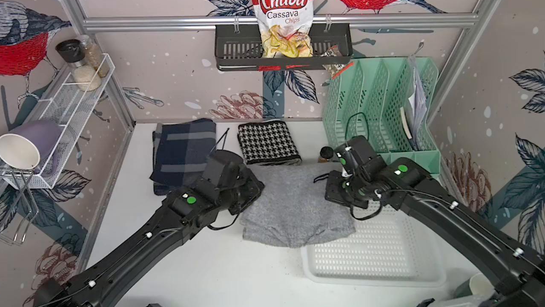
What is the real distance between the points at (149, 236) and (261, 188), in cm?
26.4
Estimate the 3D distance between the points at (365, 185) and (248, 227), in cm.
30.4
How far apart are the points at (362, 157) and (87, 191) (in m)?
0.876
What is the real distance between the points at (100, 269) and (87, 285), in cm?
2.6
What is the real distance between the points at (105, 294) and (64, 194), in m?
0.598
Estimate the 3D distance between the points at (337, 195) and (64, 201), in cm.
76.6
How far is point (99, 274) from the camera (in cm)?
43.0
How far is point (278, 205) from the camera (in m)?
0.769
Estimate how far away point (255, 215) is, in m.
0.721
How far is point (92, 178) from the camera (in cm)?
102.9
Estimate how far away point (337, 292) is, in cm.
82.3
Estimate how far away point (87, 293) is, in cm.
41.3
